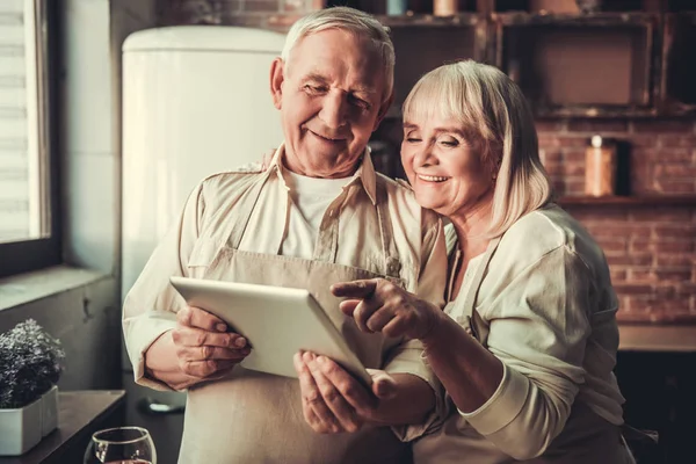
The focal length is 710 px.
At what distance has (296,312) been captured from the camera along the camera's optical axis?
1008mm

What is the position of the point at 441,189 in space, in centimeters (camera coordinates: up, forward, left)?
(9, 151, -20)

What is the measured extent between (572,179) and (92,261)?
236 cm

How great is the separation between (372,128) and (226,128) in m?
1.17

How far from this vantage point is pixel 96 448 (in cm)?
112

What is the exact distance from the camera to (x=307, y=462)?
1.40 meters

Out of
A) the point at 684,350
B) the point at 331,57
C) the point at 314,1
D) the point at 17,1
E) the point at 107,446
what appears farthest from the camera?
the point at 314,1

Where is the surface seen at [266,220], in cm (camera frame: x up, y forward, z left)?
(2, 147, 17)

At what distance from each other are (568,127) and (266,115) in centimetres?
177

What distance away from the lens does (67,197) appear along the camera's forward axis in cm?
271

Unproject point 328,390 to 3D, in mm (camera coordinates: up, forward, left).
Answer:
(-248, 1113, 30)

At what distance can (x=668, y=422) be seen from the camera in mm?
3000

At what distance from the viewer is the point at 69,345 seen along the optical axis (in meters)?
2.34

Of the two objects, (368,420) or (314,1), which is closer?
(368,420)

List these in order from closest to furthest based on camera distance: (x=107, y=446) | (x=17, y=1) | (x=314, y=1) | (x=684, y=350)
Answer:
(x=107, y=446) < (x=17, y=1) < (x=684, y=350) < (x=314, y=1)

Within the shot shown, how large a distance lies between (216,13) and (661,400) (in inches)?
109

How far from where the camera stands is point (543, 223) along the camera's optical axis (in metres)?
1.40

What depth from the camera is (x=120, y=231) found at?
2807mm

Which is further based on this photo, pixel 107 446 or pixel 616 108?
pixel 616 108

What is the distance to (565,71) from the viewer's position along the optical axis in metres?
3.63

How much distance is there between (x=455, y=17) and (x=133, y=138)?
1.70 metres

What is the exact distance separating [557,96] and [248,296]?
299cm
